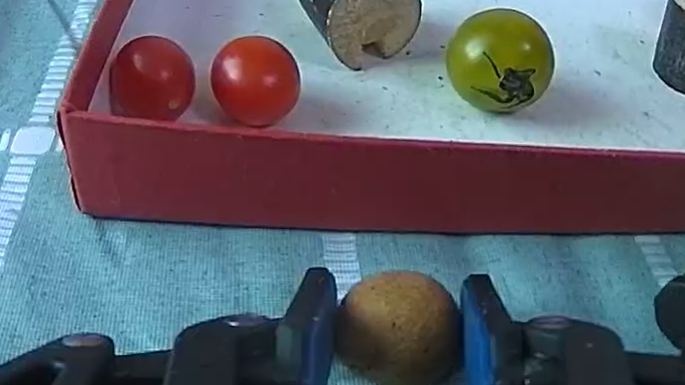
When you look at this photo, can you tell me which of the two, the red tray or the green tomato near (497, 58), is positioned farther away from the camera that took it? the green tomato
The green tomato near (497, 58): how wide? 3.4 cm
So how far away from us is the small round brown fruit near (398, 325) in this picture? 13.6 cm
